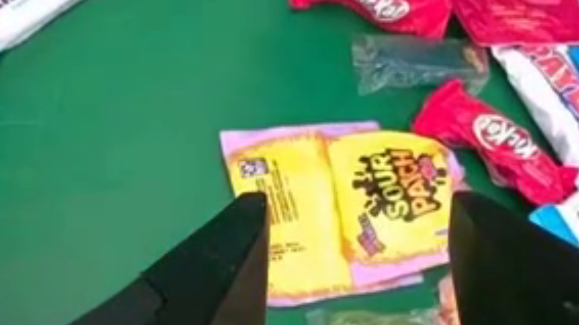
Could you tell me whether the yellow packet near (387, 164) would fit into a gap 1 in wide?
No
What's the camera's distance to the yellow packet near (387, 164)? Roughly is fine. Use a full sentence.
The yellow packet near (387, 164) sits 12 in from the camera.
